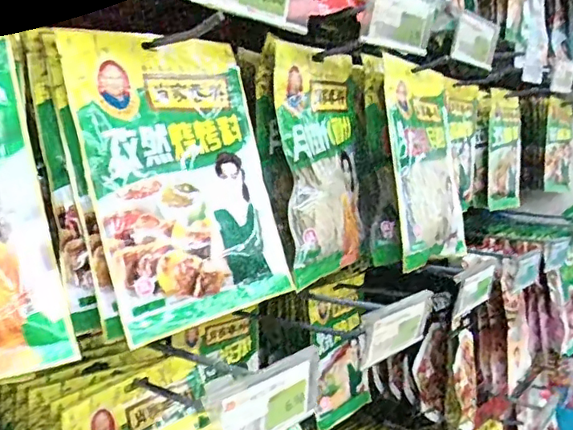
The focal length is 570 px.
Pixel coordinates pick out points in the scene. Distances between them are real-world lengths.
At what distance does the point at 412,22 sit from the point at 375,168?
0.154m

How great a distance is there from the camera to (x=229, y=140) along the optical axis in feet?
1.372

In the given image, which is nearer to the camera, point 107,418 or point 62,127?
point 62,127

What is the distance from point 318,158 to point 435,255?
7.90 inches

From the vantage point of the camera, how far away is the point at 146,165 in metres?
0.363

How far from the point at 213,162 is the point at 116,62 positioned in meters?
0.092

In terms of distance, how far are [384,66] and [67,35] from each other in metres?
0.313

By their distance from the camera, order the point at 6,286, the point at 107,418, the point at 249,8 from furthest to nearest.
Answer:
the point at 107,418, the point at 249,8, the point at 6,286

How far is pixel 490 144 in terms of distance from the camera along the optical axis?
837 mm

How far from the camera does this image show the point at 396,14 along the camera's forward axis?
0.444 metres

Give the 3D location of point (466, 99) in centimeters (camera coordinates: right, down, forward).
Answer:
(24.5, -15.6, 77.3)

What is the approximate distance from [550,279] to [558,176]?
23.4cm

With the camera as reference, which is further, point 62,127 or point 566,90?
point 566,90

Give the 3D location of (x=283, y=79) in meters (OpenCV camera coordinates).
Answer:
(-0.002, -0.110, 0.463)

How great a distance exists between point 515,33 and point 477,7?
77 millimetres

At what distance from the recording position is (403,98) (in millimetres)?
586

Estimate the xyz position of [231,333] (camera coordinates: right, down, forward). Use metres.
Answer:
(-0.061, 0.132, 0.636)

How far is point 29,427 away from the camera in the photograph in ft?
1.378

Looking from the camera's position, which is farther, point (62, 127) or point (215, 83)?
point (215, 83)

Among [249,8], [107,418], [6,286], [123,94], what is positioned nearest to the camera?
[6,286]

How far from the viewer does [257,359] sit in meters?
0.659

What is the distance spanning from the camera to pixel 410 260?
0.563 m

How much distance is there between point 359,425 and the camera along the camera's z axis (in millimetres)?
802
